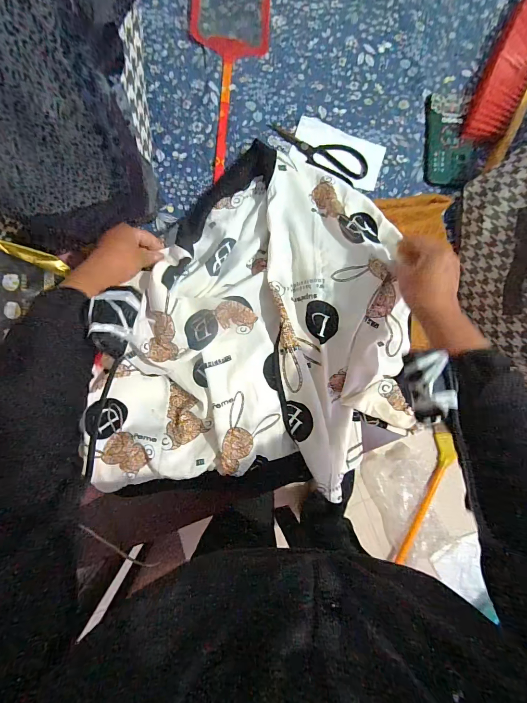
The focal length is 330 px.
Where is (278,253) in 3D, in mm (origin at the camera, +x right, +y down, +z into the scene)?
(22, -145, 485)

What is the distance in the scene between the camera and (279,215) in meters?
0.493

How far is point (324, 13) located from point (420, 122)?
0.250 meters

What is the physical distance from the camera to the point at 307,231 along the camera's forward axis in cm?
49.0

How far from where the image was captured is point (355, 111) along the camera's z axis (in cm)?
55.7

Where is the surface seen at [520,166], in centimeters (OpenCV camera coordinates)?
(36.1, -26.0, 46.2)

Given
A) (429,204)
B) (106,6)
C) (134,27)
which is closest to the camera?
(106,6)

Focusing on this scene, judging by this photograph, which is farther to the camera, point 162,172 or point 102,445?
point 162,172

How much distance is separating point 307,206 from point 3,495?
485 millimetres

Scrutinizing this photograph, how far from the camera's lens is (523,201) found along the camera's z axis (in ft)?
1.500

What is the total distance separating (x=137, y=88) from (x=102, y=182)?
0.567 ft

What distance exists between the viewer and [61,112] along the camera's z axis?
28.7 cm

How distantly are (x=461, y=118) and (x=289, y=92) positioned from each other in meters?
0.295

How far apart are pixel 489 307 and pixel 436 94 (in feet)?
1.290

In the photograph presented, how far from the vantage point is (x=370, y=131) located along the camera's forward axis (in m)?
0.556

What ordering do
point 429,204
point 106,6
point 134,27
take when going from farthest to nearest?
point 429,204, point 134,27, point 106,6

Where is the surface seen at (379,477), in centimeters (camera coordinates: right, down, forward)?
(42.8, 46.5, 121.0)

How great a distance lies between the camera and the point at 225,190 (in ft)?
1.667

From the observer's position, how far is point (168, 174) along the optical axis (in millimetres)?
516

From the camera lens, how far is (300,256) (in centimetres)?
48.3

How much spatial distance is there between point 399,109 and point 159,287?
1.695 feet

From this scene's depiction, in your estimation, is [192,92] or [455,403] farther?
[192,92]

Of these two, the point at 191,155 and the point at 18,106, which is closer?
the point at 18,106
